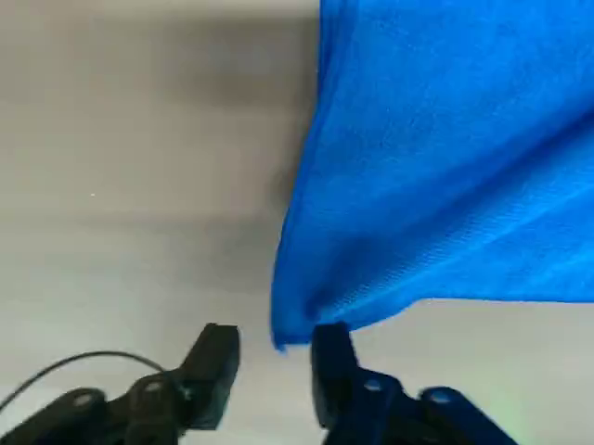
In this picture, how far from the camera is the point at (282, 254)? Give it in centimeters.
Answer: 21.2
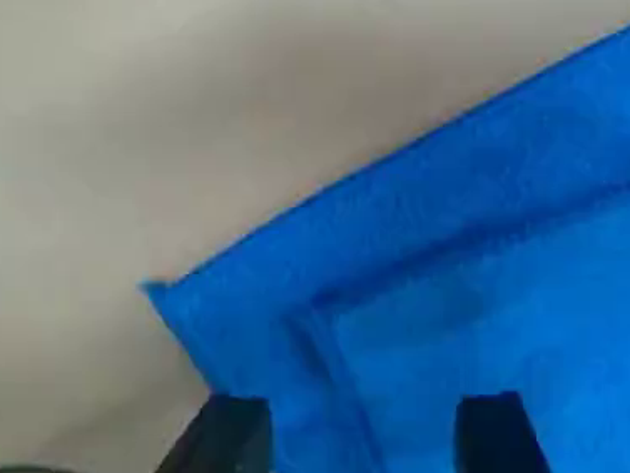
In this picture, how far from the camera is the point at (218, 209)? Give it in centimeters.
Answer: 19.6
